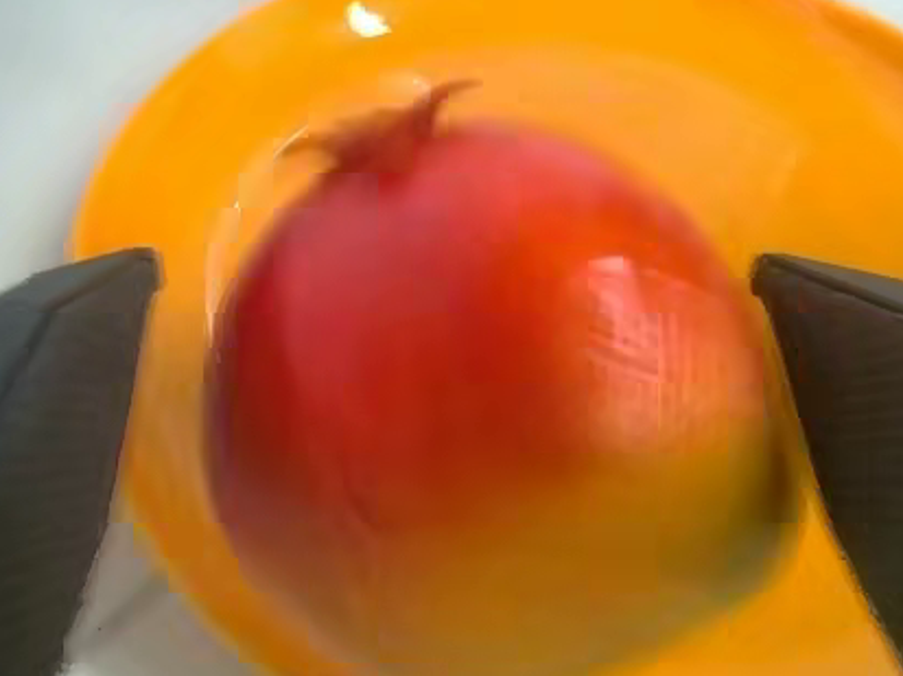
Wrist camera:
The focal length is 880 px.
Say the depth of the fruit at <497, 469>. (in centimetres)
The depth is 7.8 cm.
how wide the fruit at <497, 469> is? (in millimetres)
61 mm wide.
